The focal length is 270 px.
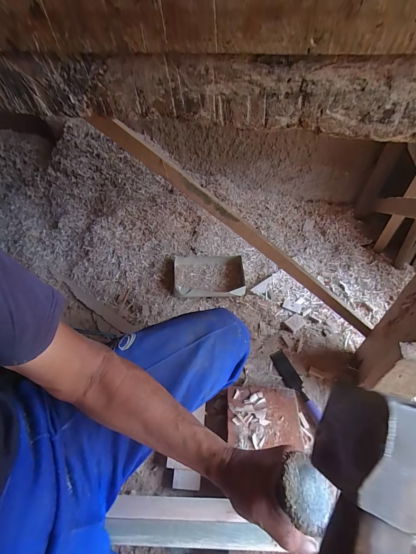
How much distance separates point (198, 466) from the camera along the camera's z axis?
12.28 inches

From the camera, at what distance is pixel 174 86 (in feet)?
0.749

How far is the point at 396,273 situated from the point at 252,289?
0.486 m

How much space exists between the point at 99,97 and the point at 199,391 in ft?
1.361

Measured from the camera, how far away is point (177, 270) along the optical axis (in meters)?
0.864

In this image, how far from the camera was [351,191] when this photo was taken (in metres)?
1.006

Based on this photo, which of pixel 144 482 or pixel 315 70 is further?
pixel 144 482

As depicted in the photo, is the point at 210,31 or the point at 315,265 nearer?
the point at 210,31

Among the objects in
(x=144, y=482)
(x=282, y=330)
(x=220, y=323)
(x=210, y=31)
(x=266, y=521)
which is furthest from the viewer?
(x=282, y=330)

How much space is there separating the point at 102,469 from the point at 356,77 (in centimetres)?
52.1

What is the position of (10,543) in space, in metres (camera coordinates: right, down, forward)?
(-0.195, 0.263, 0.263)

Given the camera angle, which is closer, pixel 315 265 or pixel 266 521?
pixel 266 521

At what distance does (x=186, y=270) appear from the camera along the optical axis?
86.7 cm

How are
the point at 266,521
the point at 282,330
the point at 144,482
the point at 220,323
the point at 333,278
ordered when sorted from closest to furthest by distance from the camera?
1. the point at 266,521
2. the point at 220,323
3. the point at 144,482
4. the point at 282,330
5. the point at 333,278

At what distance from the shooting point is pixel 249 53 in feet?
0.645

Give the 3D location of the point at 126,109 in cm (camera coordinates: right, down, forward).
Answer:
(-7.7, -15.7, 25.0)

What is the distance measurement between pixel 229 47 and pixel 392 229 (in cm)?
89.7

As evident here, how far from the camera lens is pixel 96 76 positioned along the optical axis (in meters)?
0.234

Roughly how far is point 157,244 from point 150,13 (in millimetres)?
705

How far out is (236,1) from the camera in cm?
17.2

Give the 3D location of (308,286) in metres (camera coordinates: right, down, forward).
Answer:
(0.215, 0.021, 0.570)

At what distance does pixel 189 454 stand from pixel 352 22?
418mm

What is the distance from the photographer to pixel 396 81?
0.195 m
